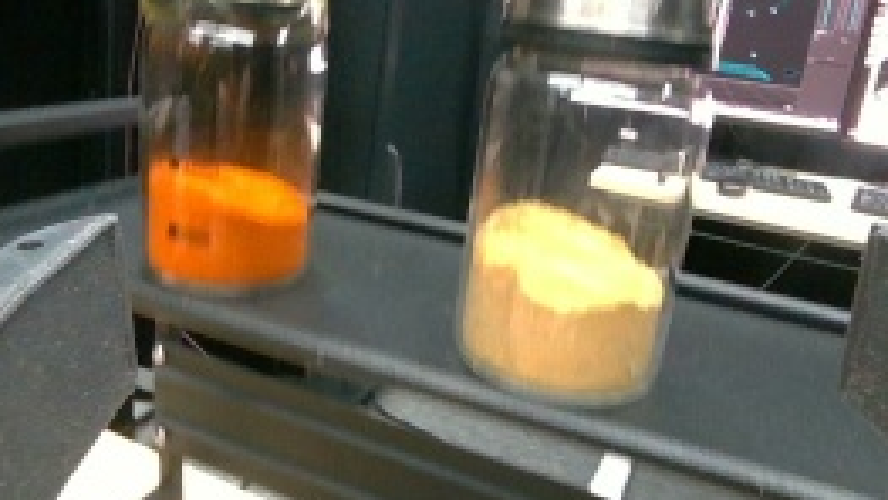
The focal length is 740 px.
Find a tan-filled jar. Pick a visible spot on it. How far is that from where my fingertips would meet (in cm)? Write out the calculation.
Where the fingertips would meet: pixel (475, 232), depth ≈ 11.2 cm
Tan-filled jar: pixel (582, 190), depth ≈ 16.6 cm
Ahead = object depth - fingertip depth = 16.6 - 11.2 = 5.4 cm
Right of the fingertips ≈ 2.8 cm
Down from the fingertips ≈ -0.6 cm
Straight-line distance = √(ahead² + right² + down²) = √(5.4² + 2.8² + (-0.6)²) = 6.1 cm
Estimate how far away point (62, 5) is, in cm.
131.3
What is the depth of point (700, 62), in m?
0.167
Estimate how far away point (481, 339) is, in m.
0.186
